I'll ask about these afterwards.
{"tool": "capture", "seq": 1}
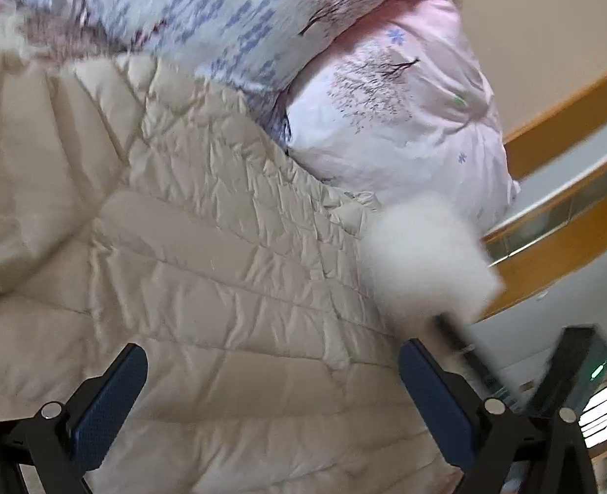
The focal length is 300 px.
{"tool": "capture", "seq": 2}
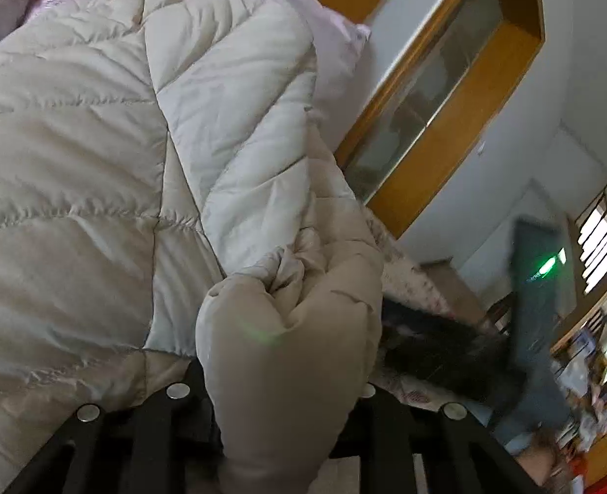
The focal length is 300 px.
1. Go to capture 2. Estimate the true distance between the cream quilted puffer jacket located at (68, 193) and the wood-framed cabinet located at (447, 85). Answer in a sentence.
The distance separating the cream quilted puffer jacket located at (68, 193) and the wood-framed cabinet located at (447, 85) is roughly 70.1 in.
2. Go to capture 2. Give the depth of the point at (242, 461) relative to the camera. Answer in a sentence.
Along the camera's viewing axis, the point at (242, 461) is 2.6 in out.
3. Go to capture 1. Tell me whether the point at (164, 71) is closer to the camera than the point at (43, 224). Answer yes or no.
No
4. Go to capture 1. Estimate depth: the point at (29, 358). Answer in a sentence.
In camera coordinates, the point at (29, 358) has a depth of 3.0 in.
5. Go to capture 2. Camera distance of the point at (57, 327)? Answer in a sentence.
Seen from the camera, the point at (57, 327) lies at a depth of 3.3 in.
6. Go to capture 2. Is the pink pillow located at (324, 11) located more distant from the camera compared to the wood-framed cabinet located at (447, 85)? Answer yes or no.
No
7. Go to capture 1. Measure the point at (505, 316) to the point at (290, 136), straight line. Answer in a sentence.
The distance separating the point at (505, 316) and the point at (290, 136) is roughly 72.4 in.
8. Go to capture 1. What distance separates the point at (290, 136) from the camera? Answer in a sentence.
From the lens, the point at (290, 136) is about 13.8 in away.
